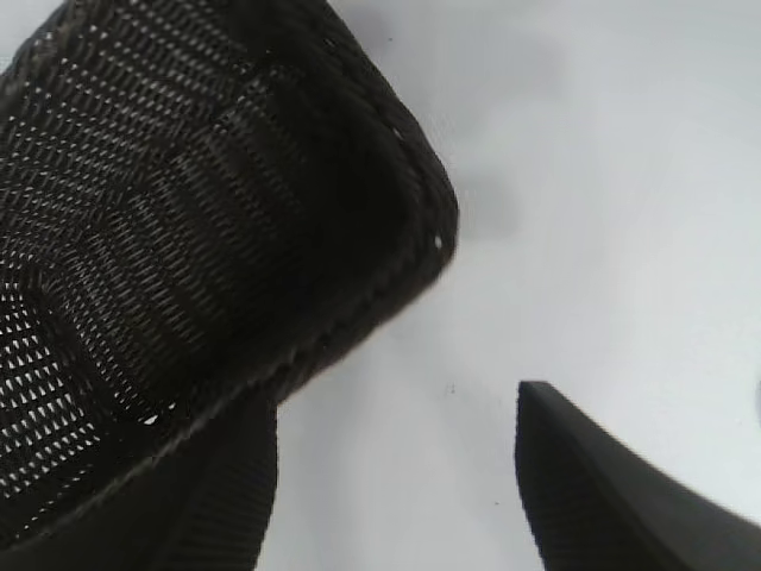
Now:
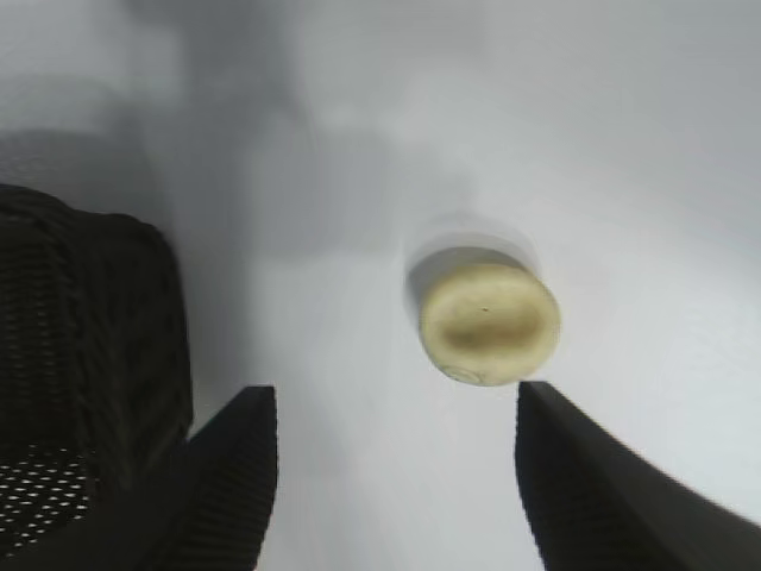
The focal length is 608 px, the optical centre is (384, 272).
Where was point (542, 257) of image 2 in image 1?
out of view
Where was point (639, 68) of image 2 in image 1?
out of view
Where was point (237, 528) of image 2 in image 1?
on the gripper
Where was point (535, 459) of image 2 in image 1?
on the gripper
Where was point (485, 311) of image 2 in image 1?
out of view
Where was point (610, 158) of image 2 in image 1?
out of view
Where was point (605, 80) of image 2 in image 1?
out of view
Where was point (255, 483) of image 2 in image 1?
on the gripper
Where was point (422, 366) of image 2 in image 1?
out of view
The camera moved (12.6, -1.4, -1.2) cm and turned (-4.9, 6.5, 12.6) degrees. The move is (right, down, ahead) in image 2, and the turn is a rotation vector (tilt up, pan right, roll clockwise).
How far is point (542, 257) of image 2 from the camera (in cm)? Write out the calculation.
Same point in image 1: out of view, so can't triangulate
Estimated depth ≈ 28.1 cm
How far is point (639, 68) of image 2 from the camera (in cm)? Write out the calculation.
Same point in image 1: out of view, so can't triangulate
Estimated depth ≈ 26.5 cm
